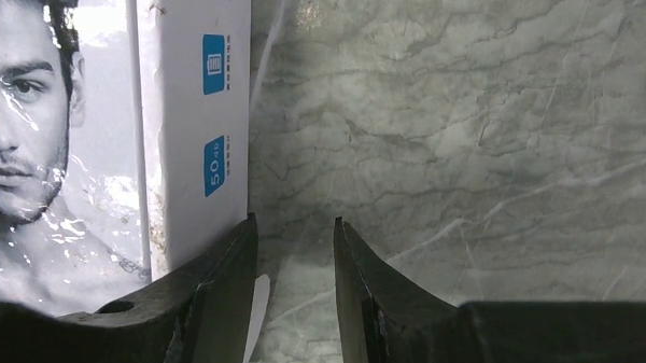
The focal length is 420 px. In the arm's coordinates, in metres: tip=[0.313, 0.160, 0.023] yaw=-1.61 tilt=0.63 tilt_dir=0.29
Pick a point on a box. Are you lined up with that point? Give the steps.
Box: at (103, 124)
Spot straight below the gripper: (303, 218)
Error right in the picture ≈ -0.032 m
Error up in the picture ≈ 0.045 m
Picture right, in the arm's axes = (cos(yaw), sin(yaw)) = (cos(-1.61), sin(-1.61)) = (-0.039, -0.999)
Picture up, in the arm's axes = (-sin(yaw), cos(yaw)) = (0.999, -0.039)
Move = error right × picture right + error up × picture up = -0.032 × (-0.039, -0.999) + 0.045 × (0.999, -0.039) = (0.046, 0.030) m
Goal = tip + move = (0.313, 0.160) + (0.046, 0.030) = (0.359, 0.190) m
Distance to move = √(0.046² + 0.030²) = 0.055 m
Lined up (within 0.02 m)? 0.055 ≥ 0.02, so no
